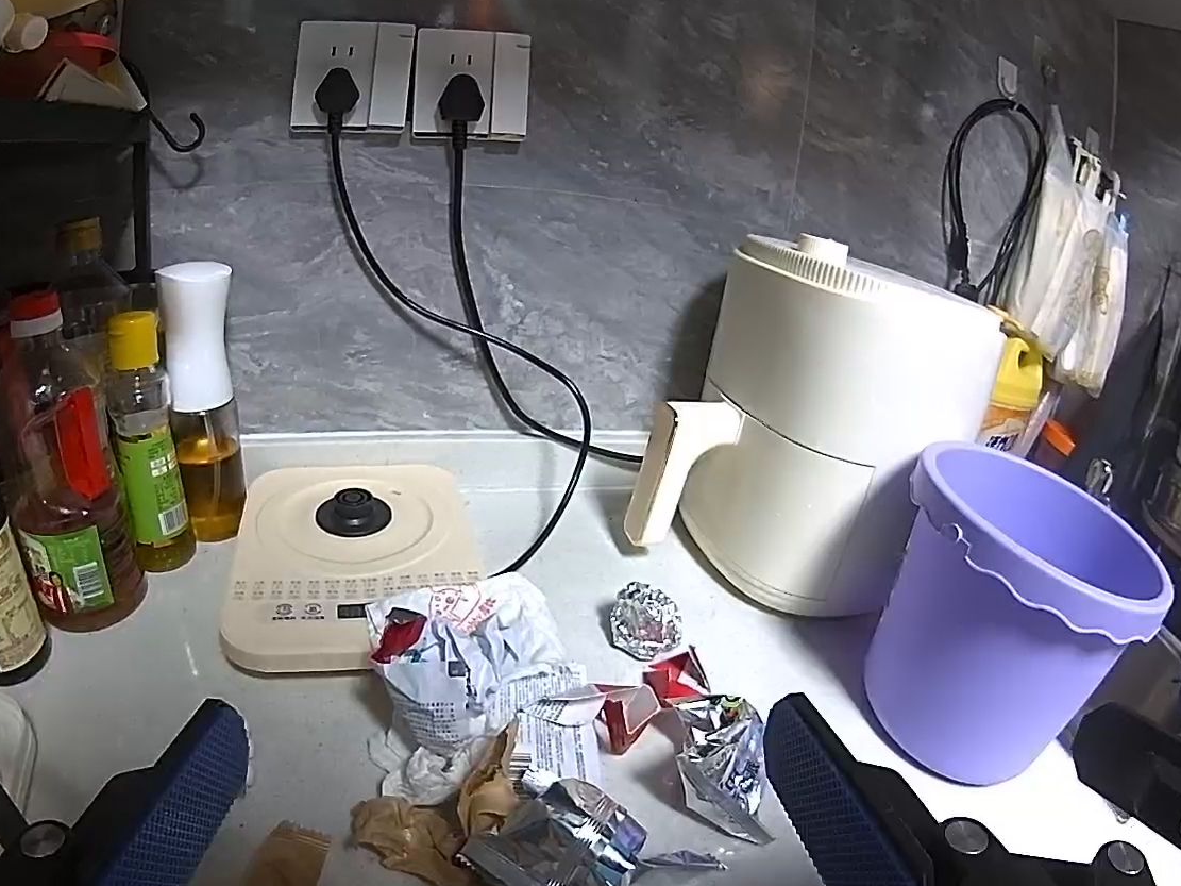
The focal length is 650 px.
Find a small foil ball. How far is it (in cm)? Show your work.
Position in the image: (647, 622)
Edge pixels: (607, 627), (680, 617)
Apparent span = sqrt((680 - 607)**2 + (627 - 617)**2) = 74 px
Physical span ~ 4.8 cm
Depth = focal length * physical span / apparent span = 650 * 4.8 / 74 = 42.2 cm
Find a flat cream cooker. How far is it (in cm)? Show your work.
Position in the image: (344, 564)
Edge pixels: (228, 572), (482, 567)
Apparent span = sqrt((482 - 228)**2 + (572 - 567)**2) = 254 px
Physical span ~ 17.2 cm
Depth = focal length * physical span / apparent span = 650 * 17.2 / 254 = 44.0 cm
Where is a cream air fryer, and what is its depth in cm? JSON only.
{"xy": [833, 447], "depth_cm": 38.7}
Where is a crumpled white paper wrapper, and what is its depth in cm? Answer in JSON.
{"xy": [472, 659], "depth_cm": 30.3}
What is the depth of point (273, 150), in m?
0.411
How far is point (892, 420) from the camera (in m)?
0.368
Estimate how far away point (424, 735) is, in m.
0.296
